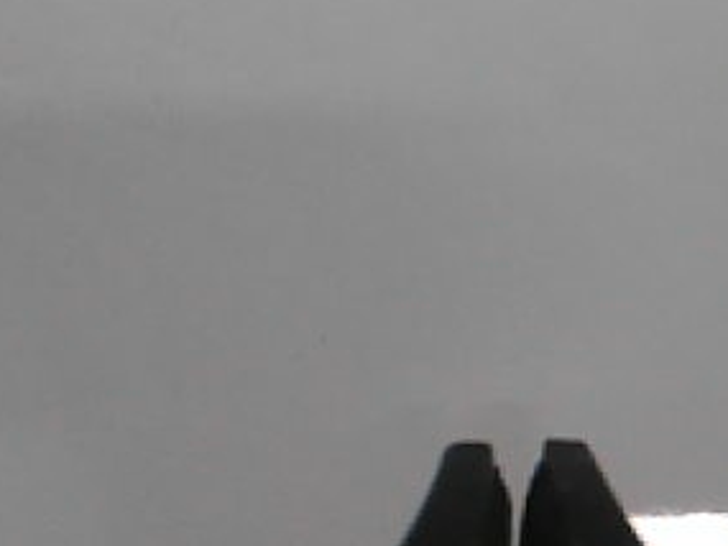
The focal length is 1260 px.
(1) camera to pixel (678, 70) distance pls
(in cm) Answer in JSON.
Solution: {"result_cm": 15.0}
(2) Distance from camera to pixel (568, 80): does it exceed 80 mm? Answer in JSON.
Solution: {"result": true}
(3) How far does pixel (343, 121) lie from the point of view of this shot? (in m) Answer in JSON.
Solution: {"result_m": 0.155}
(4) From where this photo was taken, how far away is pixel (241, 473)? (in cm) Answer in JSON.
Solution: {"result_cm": 15.5}
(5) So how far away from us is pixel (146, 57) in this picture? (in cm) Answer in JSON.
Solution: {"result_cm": 15.8}
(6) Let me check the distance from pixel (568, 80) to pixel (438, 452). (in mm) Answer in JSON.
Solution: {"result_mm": 48}
